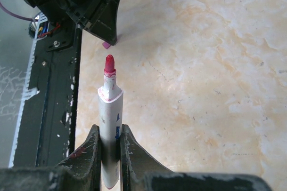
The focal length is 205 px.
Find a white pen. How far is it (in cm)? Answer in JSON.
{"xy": [110, 122], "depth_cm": 10.4}
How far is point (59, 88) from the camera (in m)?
0.398
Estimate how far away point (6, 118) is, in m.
0.416
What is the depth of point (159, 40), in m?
0.351
